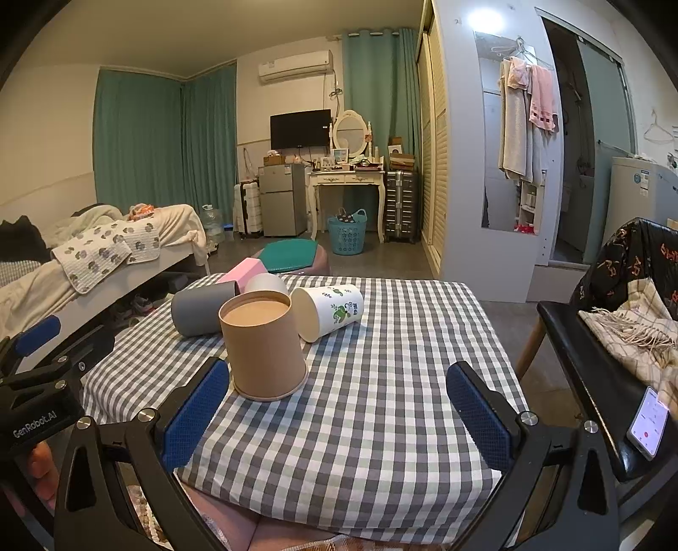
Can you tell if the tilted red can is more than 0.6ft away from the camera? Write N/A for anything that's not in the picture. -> N/A
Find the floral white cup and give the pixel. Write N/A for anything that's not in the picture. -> (x=331, y=312)
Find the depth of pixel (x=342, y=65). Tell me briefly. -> About 7.2ft from the camera.
